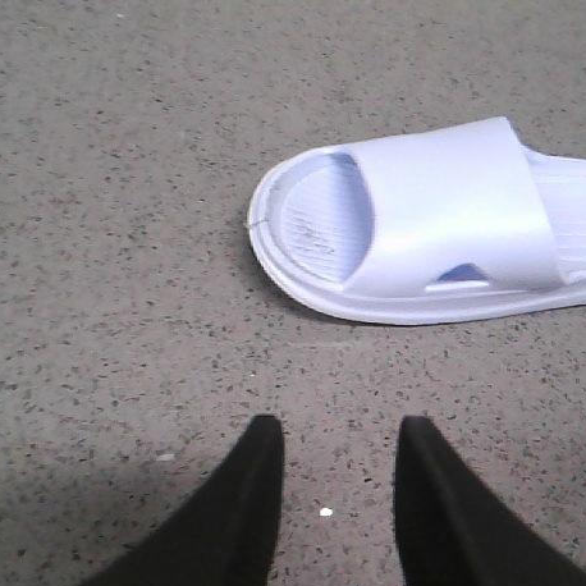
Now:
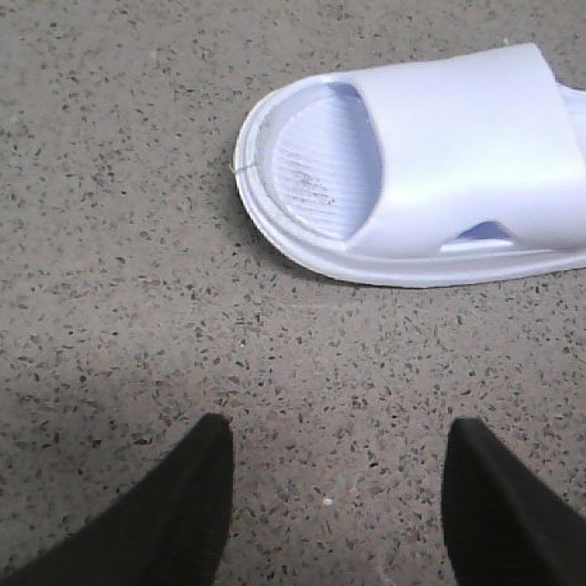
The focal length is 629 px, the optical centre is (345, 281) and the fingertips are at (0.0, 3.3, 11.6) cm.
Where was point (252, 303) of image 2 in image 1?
[262, 339]
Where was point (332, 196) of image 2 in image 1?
[331, 247]
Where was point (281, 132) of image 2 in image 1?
[289, 194]
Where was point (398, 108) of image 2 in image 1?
[387, 171]
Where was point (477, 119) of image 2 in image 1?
[455, 179]
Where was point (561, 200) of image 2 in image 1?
[527, 244]
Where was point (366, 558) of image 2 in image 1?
[360, 562]
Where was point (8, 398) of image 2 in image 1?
[51, 419]
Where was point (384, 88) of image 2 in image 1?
[375, 156]
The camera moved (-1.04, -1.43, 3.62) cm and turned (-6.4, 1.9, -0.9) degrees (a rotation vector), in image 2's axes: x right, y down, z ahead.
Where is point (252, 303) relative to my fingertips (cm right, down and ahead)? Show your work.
In image 1: (262, 339)
Lens distortion: small
With the camera's turn undone = (262, 339) rotated by (6.4, -1.9, 0.9) degrees = (241, 267)
Shift in y = 267 − 303 = -36 px
Pixels from centre = 267 − 281 = -14 px
Depth = (focal length × move down − pixels from centre × move ahead) / shift = (629 × (-1.43) − (-14) × 3.62) / (-36) = (-899.47 − (-50.68)) / (-36) = -848.79 / (-36) = 23.6 cm
Right of the camera = (x − centre x) × depth / focal length = (252 − 345) × 23.6 / 629 = -3.5 cm
Down from the camera = (y − centre y) × depth / focal length = (303 − 281) × 23.6 / 629 = 0.8 cm
From the fingertips = (right, down, depth) − fingertips = (-3.5, 0.8, 23.6) − (0.0, 3.3, 11.6) = (-3.5, -2.5, 12.0) cm
Between the fingers? no
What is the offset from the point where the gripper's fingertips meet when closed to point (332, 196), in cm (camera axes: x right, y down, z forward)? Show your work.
In image 1: (331, 247)
Lens distortion: small
With the camera's turn undone = (331, 247) rotated by (6.4, -1.9, 0.9) degrees = (311, 175)
Shift in x = 311 − 332 = -21 px
Pixels from centre = 311 − 345 = -34 px
Depth = (focal length × move right − pixels from centre × move ahead) / shift = (629 × (-1.04) − (-34) × 3.62) / (-21) = (-654.16 − (-123.08)) / (-21) = -531.08 / (-21) = 25.3 cm
Right of the camera = (x − centre x) × depth / focal length = (332 − 345) × 25.3 / 629 = -0.5 cm
Down from the camera = (y − centre y) × depth / focal length = (196 − 281) × 25.3 / 629 = -3.4 cm
From the fingertips = (right, down, depth) − fingertips = (-0.5, -3.4, 25.3) − (0.0, 3.3, 11.6) = (-0.5, -6.7, 13.7) cm
Between the fingers? no
